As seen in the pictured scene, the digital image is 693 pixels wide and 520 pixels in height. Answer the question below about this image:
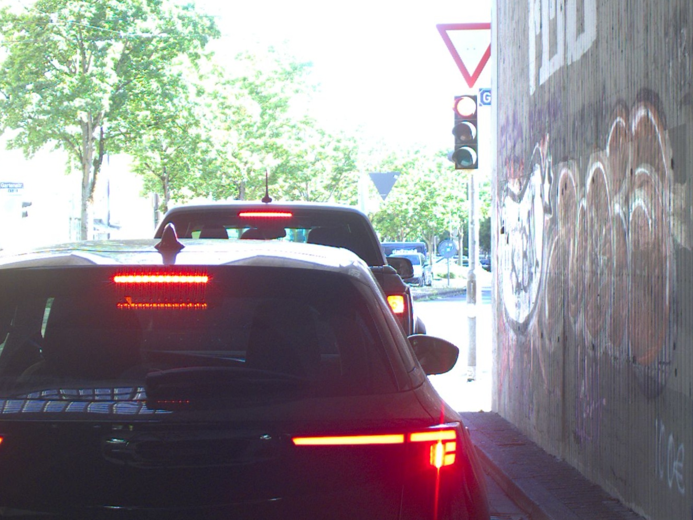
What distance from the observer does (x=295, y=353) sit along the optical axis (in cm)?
458

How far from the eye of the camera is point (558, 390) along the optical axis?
1281 cm

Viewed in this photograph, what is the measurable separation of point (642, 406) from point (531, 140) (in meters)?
4.96

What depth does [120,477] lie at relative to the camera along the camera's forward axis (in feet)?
14.1

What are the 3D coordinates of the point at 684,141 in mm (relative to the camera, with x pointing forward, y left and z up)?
(8672, -1629, 568)

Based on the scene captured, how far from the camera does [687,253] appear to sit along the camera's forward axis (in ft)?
28.3

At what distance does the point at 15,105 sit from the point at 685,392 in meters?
51.5

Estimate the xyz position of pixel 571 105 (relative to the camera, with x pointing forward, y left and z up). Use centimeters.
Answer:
(1224, -153, 105)

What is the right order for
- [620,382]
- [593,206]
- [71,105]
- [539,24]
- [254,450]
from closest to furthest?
[254,450] → [620,382] → [593,206] → [539,24] → [71,105]

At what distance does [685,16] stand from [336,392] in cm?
470

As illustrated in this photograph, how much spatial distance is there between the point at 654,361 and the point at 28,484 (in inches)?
222

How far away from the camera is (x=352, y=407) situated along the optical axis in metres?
4.48

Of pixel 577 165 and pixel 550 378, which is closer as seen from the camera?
pixel 577 165

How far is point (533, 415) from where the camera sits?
557 inches

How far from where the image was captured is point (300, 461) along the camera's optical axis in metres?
4.31

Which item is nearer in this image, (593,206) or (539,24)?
(593,206)

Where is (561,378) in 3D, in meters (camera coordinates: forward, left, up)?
(12.76, -1.52, -0.83)

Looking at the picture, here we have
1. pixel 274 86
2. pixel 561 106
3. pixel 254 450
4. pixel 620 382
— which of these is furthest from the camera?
pixel 274 86

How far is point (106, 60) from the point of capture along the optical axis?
58.4 metres

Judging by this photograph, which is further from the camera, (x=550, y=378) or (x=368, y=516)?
(x=550, y=378)

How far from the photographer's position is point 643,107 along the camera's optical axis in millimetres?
9693

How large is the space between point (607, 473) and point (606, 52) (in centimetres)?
253

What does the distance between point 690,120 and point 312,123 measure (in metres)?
69.6
